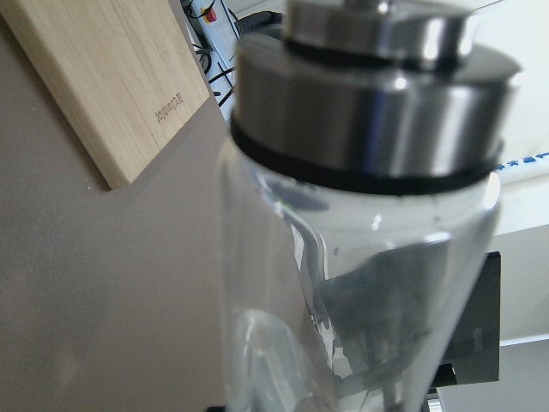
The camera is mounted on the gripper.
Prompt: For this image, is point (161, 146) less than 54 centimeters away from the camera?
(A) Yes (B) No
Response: (A)

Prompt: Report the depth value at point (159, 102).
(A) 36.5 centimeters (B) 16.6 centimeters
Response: (A)

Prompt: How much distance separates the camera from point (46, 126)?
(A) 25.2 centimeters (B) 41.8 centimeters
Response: (A)

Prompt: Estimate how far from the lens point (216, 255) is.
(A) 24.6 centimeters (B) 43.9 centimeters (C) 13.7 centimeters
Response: (B)

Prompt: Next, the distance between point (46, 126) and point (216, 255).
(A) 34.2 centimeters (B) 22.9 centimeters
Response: (B)

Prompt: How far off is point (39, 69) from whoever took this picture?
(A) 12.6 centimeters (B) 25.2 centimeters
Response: (B)

